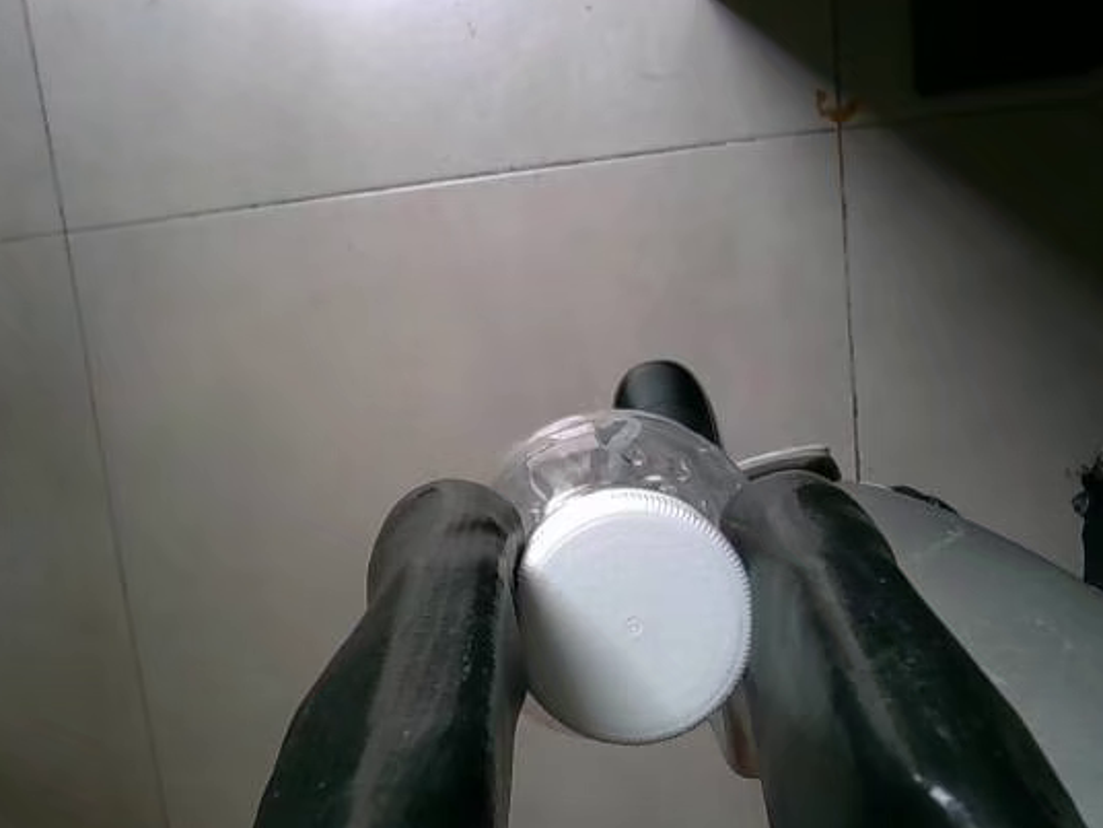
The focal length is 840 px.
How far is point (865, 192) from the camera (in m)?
0.58
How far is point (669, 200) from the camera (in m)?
0.59
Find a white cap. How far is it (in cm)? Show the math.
Position in the image: (632, 588)
Endpoints: (623, 489), (648, 739)
Apparent span = sqrt((648 - 623)^2 + (739 - 489)^2) = 251 px
True span ≈ 2.7 cm
Depth = focal length * true span / apparent span = 840 * 2.7 / 251 = 9.0 cm
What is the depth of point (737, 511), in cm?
9.5
